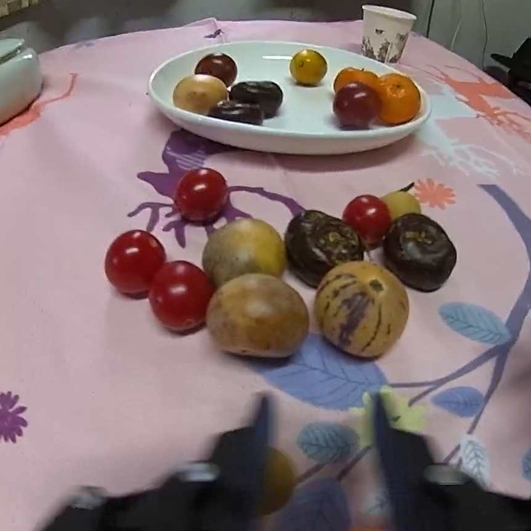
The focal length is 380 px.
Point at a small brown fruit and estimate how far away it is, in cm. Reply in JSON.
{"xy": [278, 481], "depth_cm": 11.7}
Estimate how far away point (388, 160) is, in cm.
27.8
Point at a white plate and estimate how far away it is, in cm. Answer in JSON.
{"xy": [296, 141], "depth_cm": 22.5}
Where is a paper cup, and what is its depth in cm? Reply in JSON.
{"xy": [386, 32], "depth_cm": 38.5}
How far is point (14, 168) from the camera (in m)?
0.215
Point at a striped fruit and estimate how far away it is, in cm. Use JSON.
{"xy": [361, 310], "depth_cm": 14.8}
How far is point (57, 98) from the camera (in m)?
0.288
